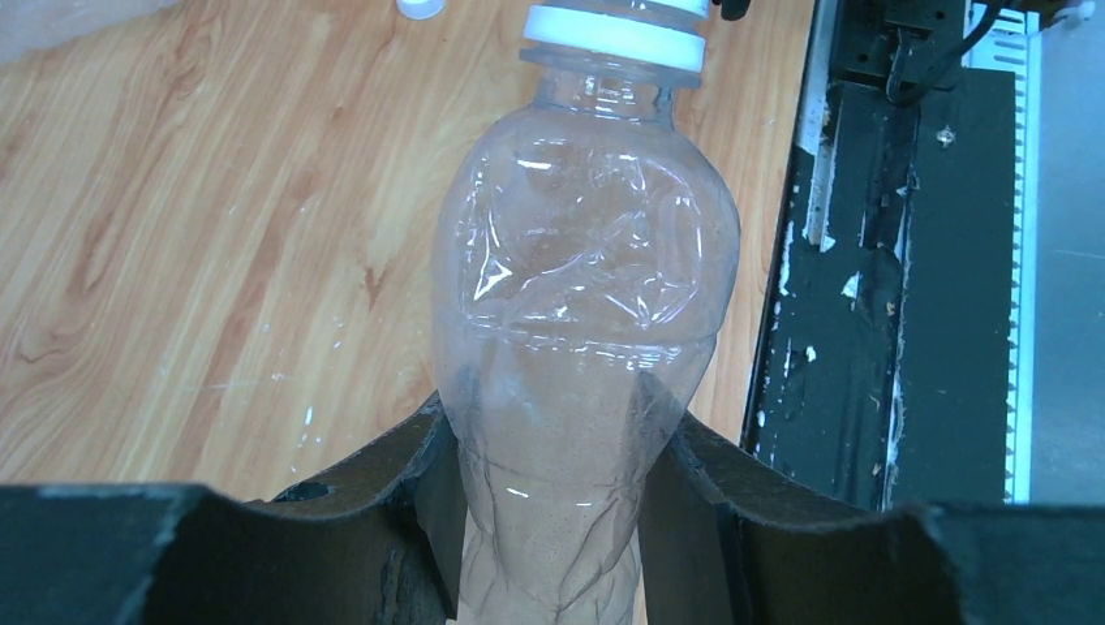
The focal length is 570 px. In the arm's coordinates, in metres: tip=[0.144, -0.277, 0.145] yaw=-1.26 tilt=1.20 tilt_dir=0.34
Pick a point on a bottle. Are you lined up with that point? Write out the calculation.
Bottle: at (588, 228)
Going straight down, the gripper lands at: (557, 383)
Error right in the image ≈ 0.009 m
Error up in the image ≈ 0.013 m
Image right, in the arm's axes = (cos(yaw), sin(yaw)) = (cos(-1.26), sin(-1.26)) = (0.306, -0.952)
Image up, in the arm's axes = (-sin(yaw), cos(yaw)) = (0.952, 0.306)
Move = error right × image right + error up × image up = 0.009 × (0.306, -0.952) + 0.013 × (0.952, 0.306) = (0.015, -0.005) m
Target = tip + move = (0.144, -0.277) + (0.015, -0.005) = (0.159, -0.282) m
Distance to move = √(0.015² + (-0.005)²) = 0.016 m
Lined up (within 0.02 m)? 0.016 < 0.02, so yes
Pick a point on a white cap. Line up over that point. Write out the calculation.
White cap: at (611, 35)
Going straight down, the gripper lands at: (557, 383)
Error right in the image ≈ 0.013 m
Error up in the image ≈ 0.039 m
Image right, in the arm's axes = (cos(yaw), sin(yaw)) = (cos(-1.26), sin(-1.26)) = (0.306, -0.952)
Image up, in the arm's axes = (-sin(yaw), cos(yaw)) = (0.952, 0.306)
Move = error right × image right + error up × image up = 0.013 × (0.306, -0.952) + 0.039 × (0.952, 0.306) = (0.041, 0.000) m
Target = tip + move = (0.144, -0.277) + (0.041, 0.000) = (0.185, -0.277) m
Distance to move = √(0.041² + 0.000²) = 0.041 m
Already lined up (within 0.02 m)? 0.041 ≥ 0.02, so no
